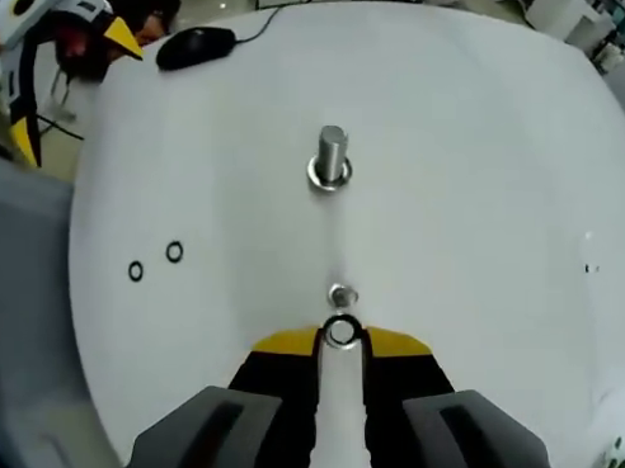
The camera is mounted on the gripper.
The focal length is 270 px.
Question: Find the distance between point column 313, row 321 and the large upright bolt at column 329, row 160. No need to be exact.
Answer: I get 12 cm.

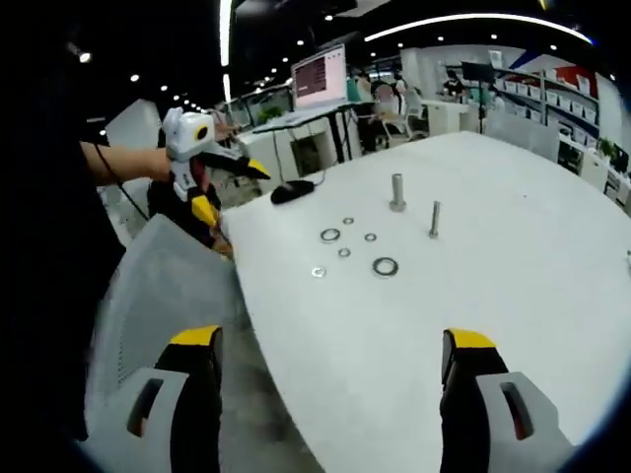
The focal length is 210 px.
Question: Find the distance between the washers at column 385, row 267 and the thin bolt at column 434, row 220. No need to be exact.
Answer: I get 11 cm.

